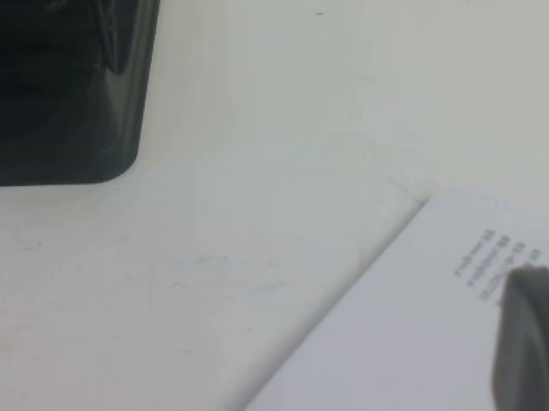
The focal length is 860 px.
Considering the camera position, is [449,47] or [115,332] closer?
[115,332]

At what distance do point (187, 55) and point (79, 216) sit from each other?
0.107 meters

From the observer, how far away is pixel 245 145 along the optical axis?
339 millimetres

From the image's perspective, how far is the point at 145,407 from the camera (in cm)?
25.2

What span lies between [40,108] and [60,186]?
3.2 centimetres

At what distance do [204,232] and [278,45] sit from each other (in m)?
0.121

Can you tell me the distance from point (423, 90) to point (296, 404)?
168 millimetres

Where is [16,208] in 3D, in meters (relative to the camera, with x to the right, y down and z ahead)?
(-0.095, 0.001, 0.315)

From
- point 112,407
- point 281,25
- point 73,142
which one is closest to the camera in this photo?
point 112,407

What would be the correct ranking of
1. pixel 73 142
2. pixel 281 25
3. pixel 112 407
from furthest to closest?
pixel 281 25
pixel 73 142
pixel 112 407

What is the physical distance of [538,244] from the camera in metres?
0.293

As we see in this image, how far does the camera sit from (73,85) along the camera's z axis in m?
0.306

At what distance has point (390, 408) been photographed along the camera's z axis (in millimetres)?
245

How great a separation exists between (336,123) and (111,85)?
9.2cm

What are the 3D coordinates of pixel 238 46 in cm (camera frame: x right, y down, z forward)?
(-1.6, -7.2, 38.8)

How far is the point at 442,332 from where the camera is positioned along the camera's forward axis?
265 millimetres

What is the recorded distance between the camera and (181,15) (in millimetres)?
407

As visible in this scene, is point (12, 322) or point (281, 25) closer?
point (12, 322)

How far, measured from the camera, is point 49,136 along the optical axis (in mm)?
310

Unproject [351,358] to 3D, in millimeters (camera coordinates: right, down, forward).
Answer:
(22, 45, 257)

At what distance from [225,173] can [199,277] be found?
5.3cm

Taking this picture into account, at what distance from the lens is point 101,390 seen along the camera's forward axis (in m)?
0.257

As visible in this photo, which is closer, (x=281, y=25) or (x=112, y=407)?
(x=112, y=407)
